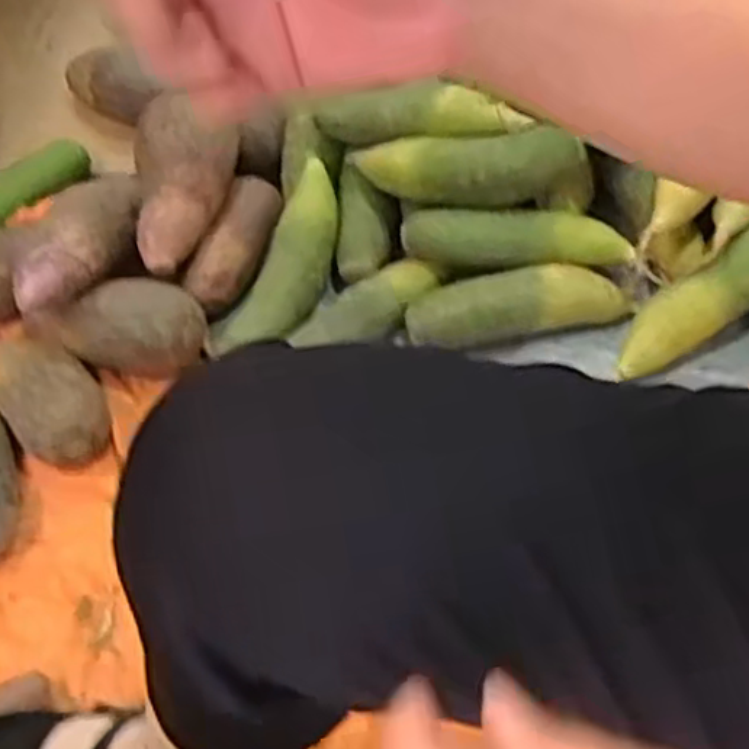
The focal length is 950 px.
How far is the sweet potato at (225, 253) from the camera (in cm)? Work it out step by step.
Endpoints: (275, 186), (206, 313)
Physical span ≈ 12.8 cm
Span in pixels = √((275 - 206)² + (313 - 186)²) = 145 px
Distance = focal length · physical span / span in pixels = 950 · 12.8 / 145 = 83.9 cm
